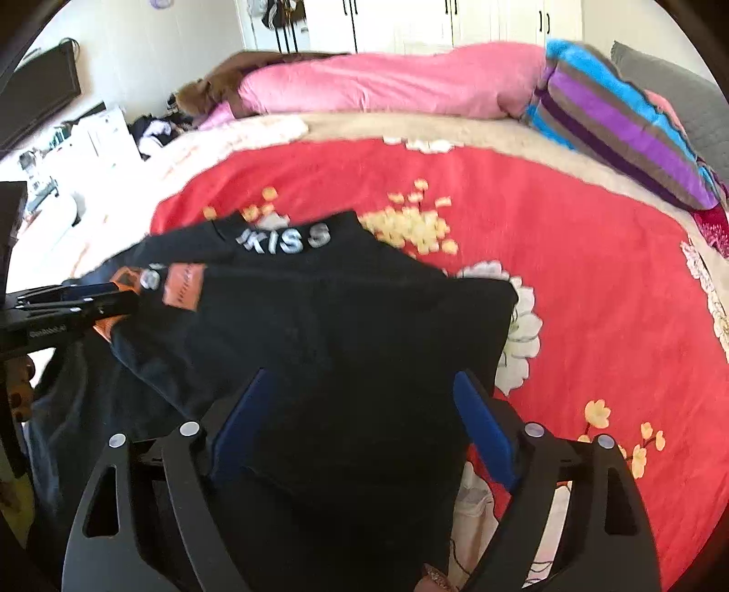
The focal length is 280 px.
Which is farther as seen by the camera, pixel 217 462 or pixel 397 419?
pixel 397 419

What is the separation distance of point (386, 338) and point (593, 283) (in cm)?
19.6

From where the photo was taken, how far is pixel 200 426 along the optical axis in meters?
0.069

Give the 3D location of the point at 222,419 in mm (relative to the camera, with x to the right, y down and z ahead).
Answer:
(-45, 39, 76)

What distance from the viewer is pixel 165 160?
1.899ft

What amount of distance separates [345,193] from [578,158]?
516 millimetres

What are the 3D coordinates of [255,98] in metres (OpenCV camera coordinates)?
(-0.353, -0.666, 0.699)

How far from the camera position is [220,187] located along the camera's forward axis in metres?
0.315

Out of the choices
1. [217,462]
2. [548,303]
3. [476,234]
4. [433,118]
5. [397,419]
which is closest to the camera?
[217,462]

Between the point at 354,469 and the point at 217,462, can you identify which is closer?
the point at 217,462

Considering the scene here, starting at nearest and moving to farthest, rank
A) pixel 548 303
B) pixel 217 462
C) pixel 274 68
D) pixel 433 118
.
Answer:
1. pixel 217 462
2. pixel 548 303
3. pixel 433 118
4. pixel 274 68

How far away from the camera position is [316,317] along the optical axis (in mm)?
181

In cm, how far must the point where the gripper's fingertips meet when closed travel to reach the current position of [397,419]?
3.0

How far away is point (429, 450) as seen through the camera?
0.389 feet

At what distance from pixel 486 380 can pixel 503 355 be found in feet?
0.125

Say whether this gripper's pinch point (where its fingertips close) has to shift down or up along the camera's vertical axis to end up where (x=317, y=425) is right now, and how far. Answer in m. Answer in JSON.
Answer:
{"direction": "down", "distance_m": 0.029}

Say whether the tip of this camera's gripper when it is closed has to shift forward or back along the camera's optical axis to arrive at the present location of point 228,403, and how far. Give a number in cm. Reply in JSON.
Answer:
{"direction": "back", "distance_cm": 4.5}

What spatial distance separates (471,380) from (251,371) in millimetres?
124

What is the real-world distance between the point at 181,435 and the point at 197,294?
16.8 centimetres

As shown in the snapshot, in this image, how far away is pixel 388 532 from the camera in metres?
0.095

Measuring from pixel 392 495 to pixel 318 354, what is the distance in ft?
0.298

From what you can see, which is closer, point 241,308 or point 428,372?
point 428,372

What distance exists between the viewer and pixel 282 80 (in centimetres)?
62.4

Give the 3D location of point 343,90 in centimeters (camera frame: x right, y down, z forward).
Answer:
(-4.7, -51.8, 55.3)

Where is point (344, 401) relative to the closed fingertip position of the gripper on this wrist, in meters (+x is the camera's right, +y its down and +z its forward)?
(-0.010, 0.018, 0.013)

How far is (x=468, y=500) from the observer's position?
10.5cm

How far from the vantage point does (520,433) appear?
6.9 cm
